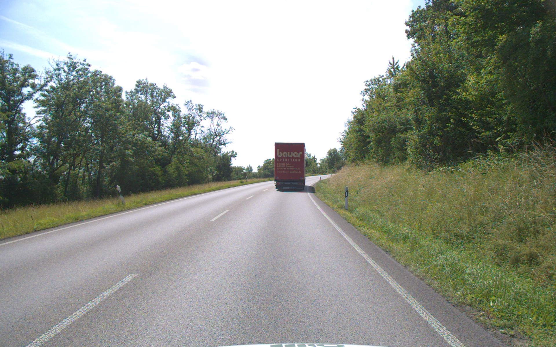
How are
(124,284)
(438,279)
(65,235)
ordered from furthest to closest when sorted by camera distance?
(65,235) → (438,279) → (124,284)

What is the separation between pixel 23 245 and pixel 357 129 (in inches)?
1364

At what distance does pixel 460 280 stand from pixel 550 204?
308 centimetres

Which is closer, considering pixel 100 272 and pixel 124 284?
pixel 124 284

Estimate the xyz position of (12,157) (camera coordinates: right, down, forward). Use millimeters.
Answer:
(-23761, -1125, 41141)

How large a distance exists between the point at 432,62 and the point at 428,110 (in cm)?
186

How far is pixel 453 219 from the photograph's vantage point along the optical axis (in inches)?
440

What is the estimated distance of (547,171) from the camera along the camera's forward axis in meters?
8.82

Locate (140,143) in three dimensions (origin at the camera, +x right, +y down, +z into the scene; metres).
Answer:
(-20.75, -3.77, 68.41)

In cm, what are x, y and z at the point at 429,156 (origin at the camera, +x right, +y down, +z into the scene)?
(636, -58, 2019)

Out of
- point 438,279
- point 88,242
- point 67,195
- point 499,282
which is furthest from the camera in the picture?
point 67,195

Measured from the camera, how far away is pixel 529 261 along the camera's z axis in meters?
7.77

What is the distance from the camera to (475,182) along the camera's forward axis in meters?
11.2

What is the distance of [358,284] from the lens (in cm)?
652

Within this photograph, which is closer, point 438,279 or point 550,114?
point 438,279

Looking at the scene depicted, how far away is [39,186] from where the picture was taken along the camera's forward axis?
42.5 metres

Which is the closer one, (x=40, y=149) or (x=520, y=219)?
(x=520, y=219)

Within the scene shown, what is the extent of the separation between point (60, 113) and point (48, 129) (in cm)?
1106

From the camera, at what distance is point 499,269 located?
7.58 meters

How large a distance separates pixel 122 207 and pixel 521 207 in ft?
49.7

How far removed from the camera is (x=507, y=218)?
9.01 metres

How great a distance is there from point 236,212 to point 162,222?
13.0 feet

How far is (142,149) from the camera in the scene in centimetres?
6752
